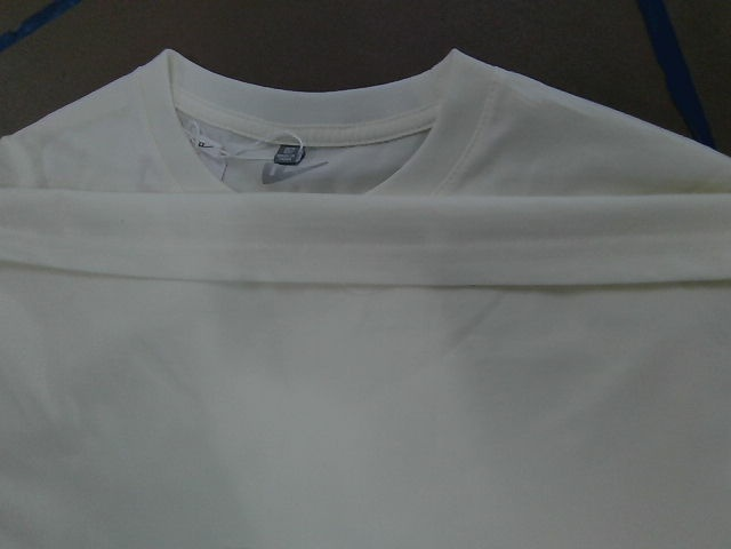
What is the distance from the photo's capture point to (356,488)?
275mm

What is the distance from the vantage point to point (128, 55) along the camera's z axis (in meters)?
0.310

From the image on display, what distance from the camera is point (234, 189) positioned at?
29.1 centimetres

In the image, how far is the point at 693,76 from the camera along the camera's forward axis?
0.740 ft

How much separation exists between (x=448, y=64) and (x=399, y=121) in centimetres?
3.5

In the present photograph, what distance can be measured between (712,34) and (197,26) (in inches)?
10.06

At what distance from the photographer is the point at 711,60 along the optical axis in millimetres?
224

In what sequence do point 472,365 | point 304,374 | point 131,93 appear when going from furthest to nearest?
point 131,93, point 304,374, point 472,365

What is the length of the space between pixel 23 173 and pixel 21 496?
0.678ft

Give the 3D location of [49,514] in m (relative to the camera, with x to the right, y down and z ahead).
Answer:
(-0.199, 0.152, 0.330)

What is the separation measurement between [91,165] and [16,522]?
9.08 inches

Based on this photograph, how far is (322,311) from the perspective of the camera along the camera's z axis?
0.279m

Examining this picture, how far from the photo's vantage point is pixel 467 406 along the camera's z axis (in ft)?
0.844

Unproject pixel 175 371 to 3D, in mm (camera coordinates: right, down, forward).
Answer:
(-111, 57, 305)

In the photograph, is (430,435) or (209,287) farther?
(209,287)

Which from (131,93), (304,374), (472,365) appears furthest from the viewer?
(131,93)

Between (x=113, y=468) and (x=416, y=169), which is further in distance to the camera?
(x=113, y=468)

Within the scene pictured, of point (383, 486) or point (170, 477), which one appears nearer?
point (383, 486)

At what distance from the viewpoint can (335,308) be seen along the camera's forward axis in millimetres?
277

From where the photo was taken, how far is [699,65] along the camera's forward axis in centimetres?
22.5

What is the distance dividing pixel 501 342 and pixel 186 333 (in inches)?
6.88

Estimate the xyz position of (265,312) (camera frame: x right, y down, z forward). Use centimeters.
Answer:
(-5.5, 2.2, 28.8)

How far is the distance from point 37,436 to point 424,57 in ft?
1.077
